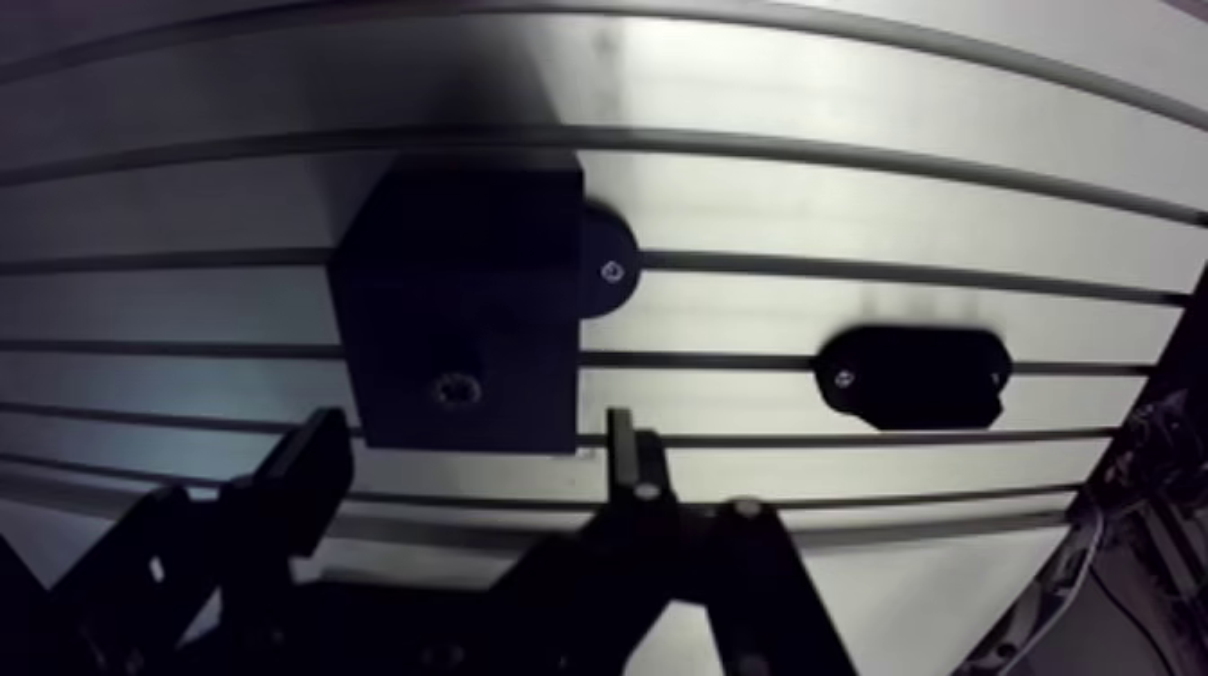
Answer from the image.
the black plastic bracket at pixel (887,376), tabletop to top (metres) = 0.034
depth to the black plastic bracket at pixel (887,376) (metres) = 0.282
